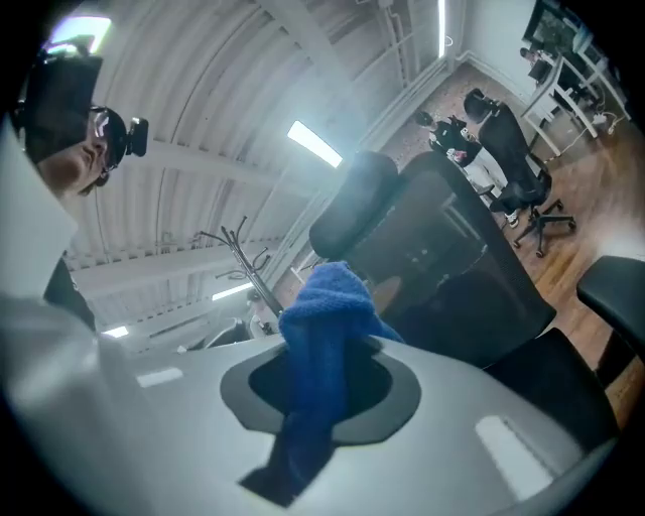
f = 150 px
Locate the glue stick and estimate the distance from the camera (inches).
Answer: not found
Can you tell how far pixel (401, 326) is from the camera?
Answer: about 13.3 in
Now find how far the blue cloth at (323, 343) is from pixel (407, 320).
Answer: about 13.6 in
